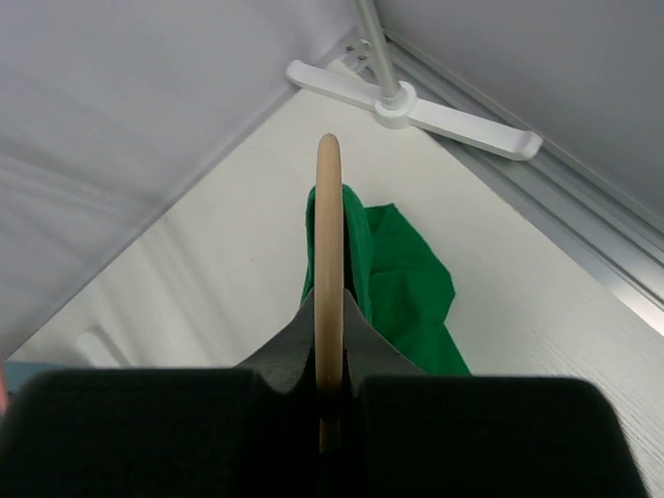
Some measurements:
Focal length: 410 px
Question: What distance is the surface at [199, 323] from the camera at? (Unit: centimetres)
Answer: The surface at [199, 323] sits about 55.1 centimetres away.

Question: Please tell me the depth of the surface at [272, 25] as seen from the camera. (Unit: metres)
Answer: I'd estimate 0.552 metres.

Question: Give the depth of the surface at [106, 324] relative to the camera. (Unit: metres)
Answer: The camera is 0.603 metres from the surface at [106, 324].

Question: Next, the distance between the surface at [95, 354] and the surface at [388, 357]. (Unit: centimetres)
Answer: 61.0 centimetres

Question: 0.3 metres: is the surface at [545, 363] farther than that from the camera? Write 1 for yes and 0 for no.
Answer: 1

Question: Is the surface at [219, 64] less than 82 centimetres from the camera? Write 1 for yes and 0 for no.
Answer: 1

